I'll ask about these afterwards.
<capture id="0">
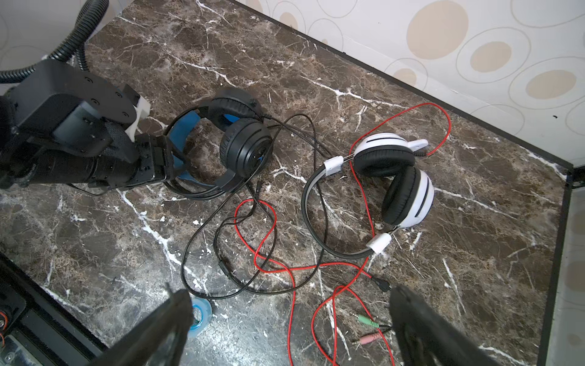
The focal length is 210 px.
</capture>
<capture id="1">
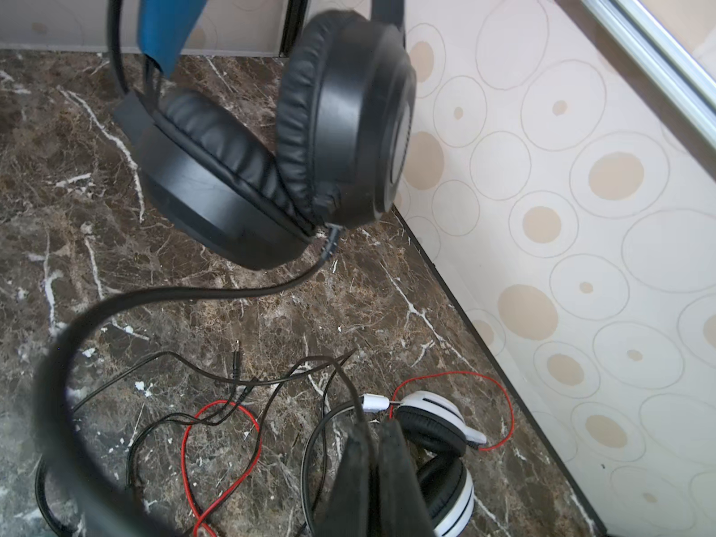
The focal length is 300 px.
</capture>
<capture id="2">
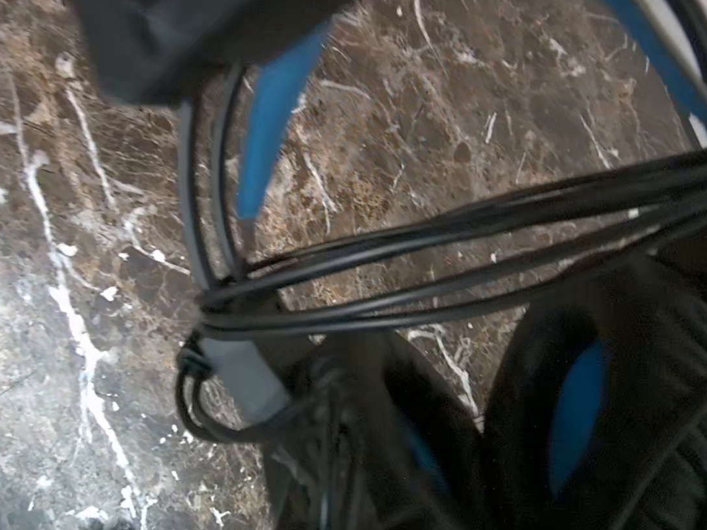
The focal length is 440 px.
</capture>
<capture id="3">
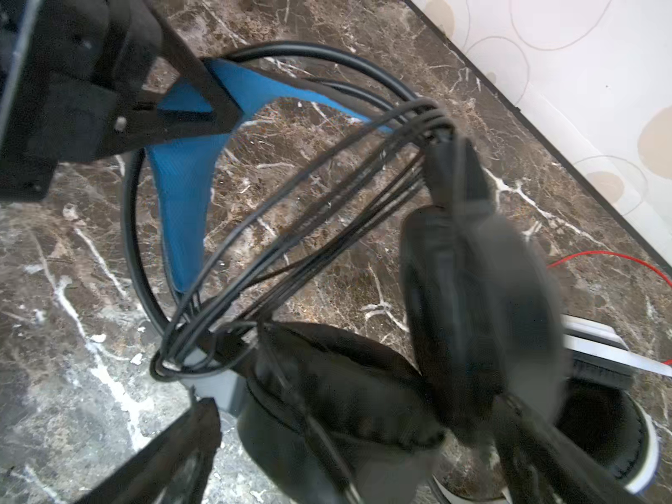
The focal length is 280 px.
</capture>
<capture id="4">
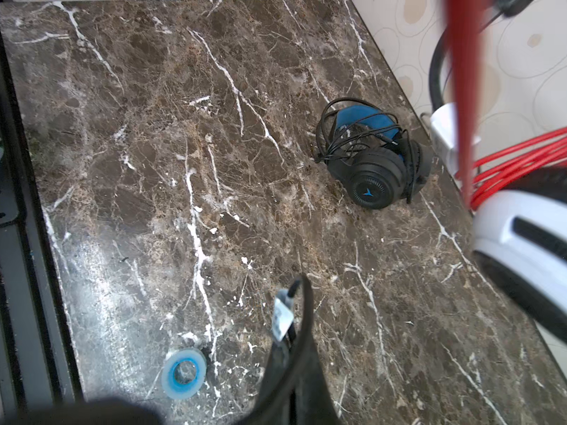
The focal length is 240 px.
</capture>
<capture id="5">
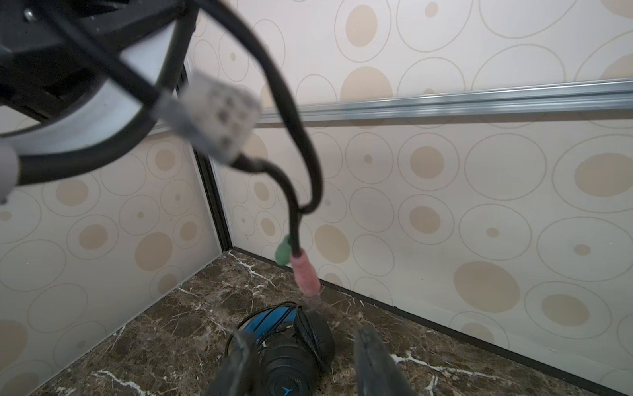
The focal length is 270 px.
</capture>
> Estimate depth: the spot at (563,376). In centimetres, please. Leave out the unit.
47.2
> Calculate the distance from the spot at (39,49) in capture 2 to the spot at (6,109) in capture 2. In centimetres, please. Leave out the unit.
4.4
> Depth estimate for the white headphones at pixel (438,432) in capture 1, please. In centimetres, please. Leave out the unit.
37.6
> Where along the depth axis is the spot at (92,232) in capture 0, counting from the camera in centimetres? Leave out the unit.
37.6
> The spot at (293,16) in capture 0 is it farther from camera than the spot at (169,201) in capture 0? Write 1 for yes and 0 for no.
1
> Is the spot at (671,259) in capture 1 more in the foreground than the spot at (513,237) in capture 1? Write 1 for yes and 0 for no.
1
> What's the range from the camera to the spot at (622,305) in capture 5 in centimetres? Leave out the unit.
41.3
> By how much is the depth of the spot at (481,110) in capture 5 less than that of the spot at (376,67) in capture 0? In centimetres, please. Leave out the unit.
14.1
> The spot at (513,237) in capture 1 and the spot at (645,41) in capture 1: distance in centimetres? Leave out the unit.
27.4
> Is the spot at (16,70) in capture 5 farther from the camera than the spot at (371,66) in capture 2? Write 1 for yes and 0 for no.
0
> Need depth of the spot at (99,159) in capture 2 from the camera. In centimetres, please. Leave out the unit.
28.8
